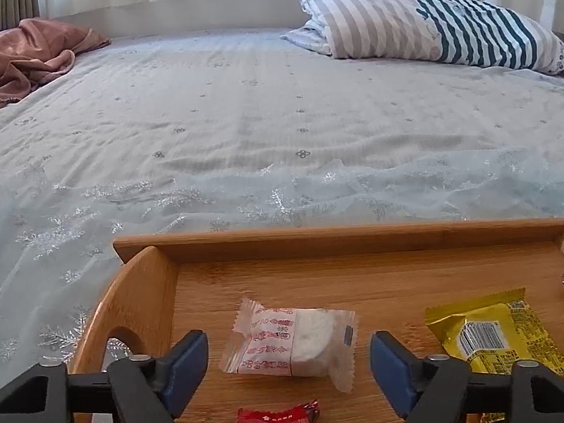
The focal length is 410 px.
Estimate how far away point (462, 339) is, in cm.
19.0
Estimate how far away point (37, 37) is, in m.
0.911
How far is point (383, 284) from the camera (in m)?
0.250
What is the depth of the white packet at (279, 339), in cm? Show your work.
True size ≈ 6.1 cm
Endpoints: (232, 332), (353, 352)
Apparent size = sqrt((353 - 232)^2 + (352 - 332)^2) = 123 px
Depth = focal length * true size / apparent size = 410 * 6.1 / 123 = 20.3 cm
